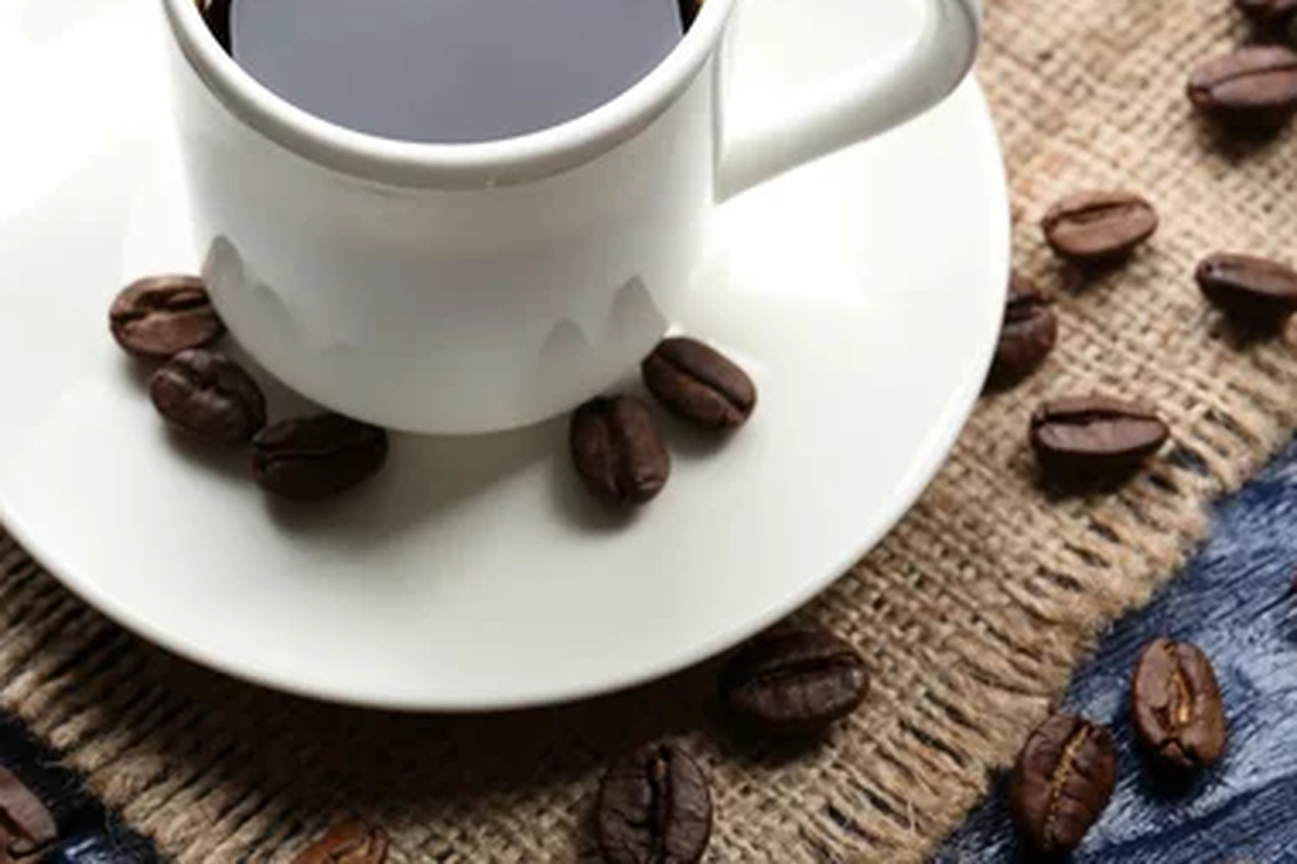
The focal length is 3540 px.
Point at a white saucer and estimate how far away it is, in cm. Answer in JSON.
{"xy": [445, 510], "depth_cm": 38.9}
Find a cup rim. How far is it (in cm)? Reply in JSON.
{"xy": [489, 151], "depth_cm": 34.4}
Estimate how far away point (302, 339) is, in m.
0.383
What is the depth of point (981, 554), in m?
0.410
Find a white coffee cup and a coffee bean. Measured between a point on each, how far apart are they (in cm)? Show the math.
White coffee cup: at (547, 203), depth ~ 35.4 cm
Coffee bean: at (793, 684), depth ~ 39.7 cm
Gap across the image ~ 6.2 cm
Depth gap = 39.7 - 35.4 = 4.3 cm
Distance = sqrt(gap across the image**2 + depth gap**2) = sqrt(6.2**2 + 4.3**2) = 7.5 cm
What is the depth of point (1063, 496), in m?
0.413
